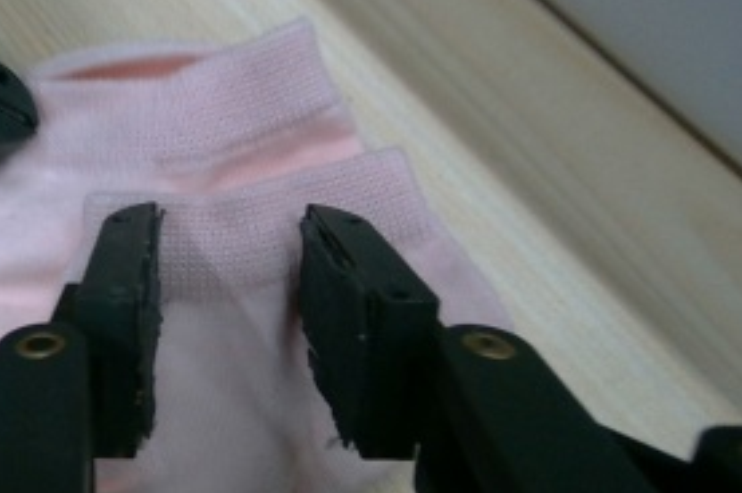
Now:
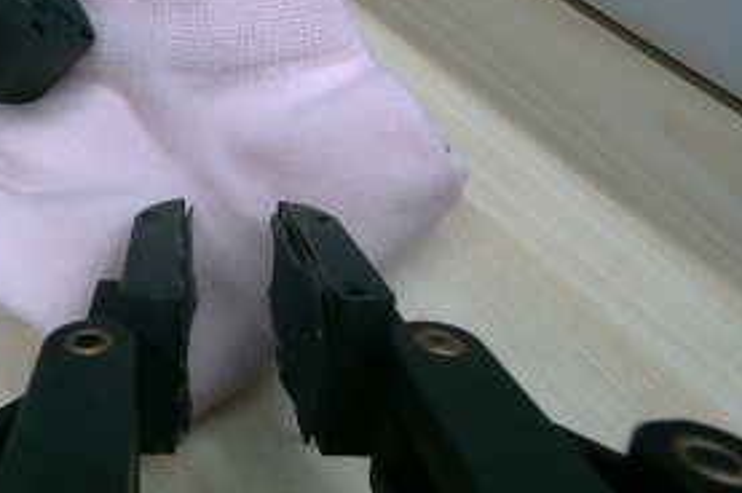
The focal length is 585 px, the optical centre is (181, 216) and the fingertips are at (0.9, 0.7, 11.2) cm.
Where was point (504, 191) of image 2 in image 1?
[511, 288]
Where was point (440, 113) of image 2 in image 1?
[453, 196]
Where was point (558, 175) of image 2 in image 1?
[569, 273]
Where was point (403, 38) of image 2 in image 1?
[426, 105]
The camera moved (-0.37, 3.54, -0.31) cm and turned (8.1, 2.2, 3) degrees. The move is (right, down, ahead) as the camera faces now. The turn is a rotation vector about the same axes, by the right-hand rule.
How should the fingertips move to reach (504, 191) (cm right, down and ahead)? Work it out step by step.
Same point in image 1: (511, 288)
Lens distortion: small
With the camera's turn undone = (511, 288) rotated by (-8.1, -2.2, -3) degrees = (495, 354)
Parallax in y = 354 - 191 = 163 px
Pixels from centre = 354 - 216 = 138 px
Depth = (focal length · move down - pixels from centre · move ahead) / parallax = (585 · 3.54 - 138 · (-0.31)) / 163 = (2070.9 - (-42.78)) / 163 = 2113.68 / 163 = 13.0 cm
Right of the camera = (x - centre x) · depth / focal length = (504 - 181) · 13.0 / 585 = 7.2 cm
Down from the camera = (y - centre y) · depth / focal length = (191 - 216) · 13.0 / 585 = -0.6 cm
Offset = (right, down, depth) - fingertips = (7.2, -0.6, 13.0) - (0.9, 0.7, 11.2) = (6.3, -1.3, 1.8) cm
Would closing now pinch that exact spot? no
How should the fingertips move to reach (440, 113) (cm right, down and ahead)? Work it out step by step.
Same point in image 1: (453, 196)
Lens distortion: small
With the camera's turn undone = (453, 196) rotated by (-8.1, -2.2, -3) degrees = (428, 265)
Parallax in y = 265 - 113 = 152 px
Pixels from centre = 265 - 216 = 49 px
Depth = (focal length · move down - pixels from centre · move ahead) / parallax = (585 · 3.54 - 49 · (-0.31)) / 152 = (2070.9 - (-15.19)) / 152 = 2086.09 / 152 = 13.7 cm
Right of the camera = (x - centre x) · depth / focal length = (440 - 181) · 13.7 / 585 = 6.1 cm
Down from the camera = (y - centre y) · depth / focal length = (113 - 216) · 13.7 / 585 = -2.4 cm
Offset = (right, down, depth) - fingertips = (6.1, -2.4, 13.7) - (0.9, 0.7, 11.2) = (5.2, -3.1, 2.5) cm
Would closing now pinch that exact spot? no
